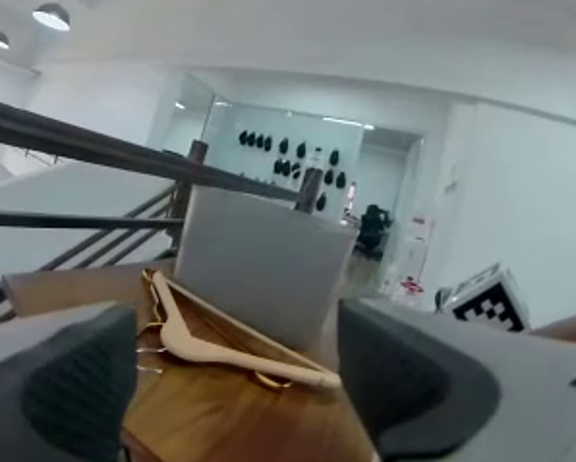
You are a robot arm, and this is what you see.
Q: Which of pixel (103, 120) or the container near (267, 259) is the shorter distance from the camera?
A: The container near (267, 259), it seems.
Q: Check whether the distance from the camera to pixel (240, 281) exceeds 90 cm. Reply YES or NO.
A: NO
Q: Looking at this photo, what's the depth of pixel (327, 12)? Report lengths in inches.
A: I'd say 94.2 in.
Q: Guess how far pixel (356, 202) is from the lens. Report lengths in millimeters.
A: Close to 6882 mm.
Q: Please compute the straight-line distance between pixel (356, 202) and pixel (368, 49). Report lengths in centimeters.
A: Approximately 474.2 cm.
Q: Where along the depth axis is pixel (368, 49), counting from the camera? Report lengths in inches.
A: Looks like 91.1 in.
